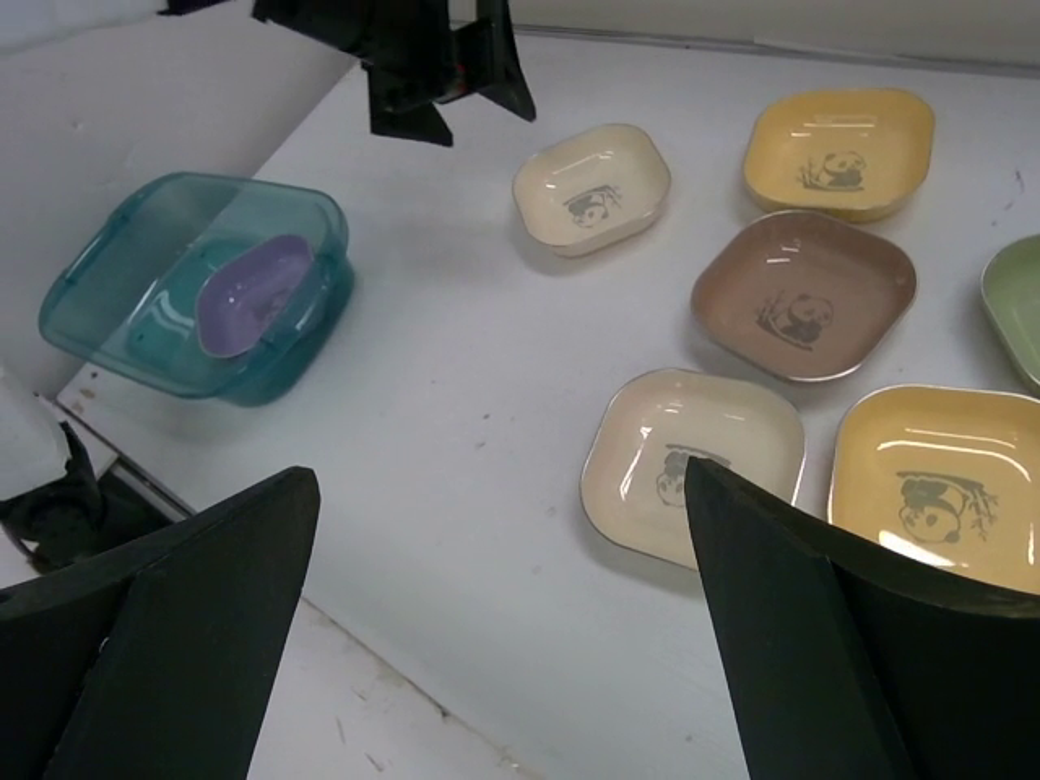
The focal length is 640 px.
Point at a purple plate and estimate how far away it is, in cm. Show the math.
Location: (244, 296)
Edges: (203, 348), (289, 236)
Size in the image = √((289 − 203)² + (348 − 236)²) = 141 px
Actual size ≈ 15.1 cm
Distance from the camera = focal length × actual size ÷ size in the image = 640 × 15.1 ÷ 141 = 68.5 cm
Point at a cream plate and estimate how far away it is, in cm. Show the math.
Location: (587, 194)
Edges: (523, 220), (662, 160)
Size in the image = √((662 − 523)² + (220 − 160)²) = 151 px
Actual size ≈ 14.6 cm
Distance from the camera = focal length × actual size ÷ size in the image = 640 × 14.6 ÷ 151 = 61.9 cm
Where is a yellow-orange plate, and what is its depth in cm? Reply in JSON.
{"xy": [842, 153], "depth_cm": 57.1}
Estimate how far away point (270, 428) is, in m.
0.628
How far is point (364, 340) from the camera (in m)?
0.646
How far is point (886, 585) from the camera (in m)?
0.074
